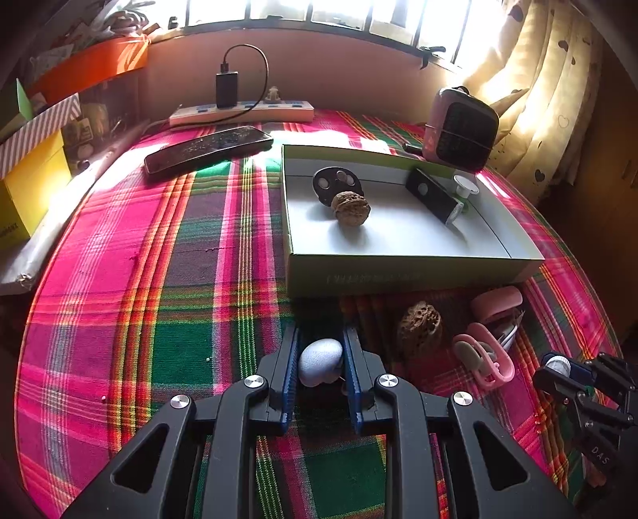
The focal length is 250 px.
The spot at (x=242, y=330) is 0.000 m above the table.
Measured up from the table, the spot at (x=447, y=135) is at 0.058 m.
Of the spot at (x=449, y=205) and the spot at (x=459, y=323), the spot at (x=459, y=323) is lower.
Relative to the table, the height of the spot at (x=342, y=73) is 0.089 m.
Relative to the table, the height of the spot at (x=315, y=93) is 0.028 m.
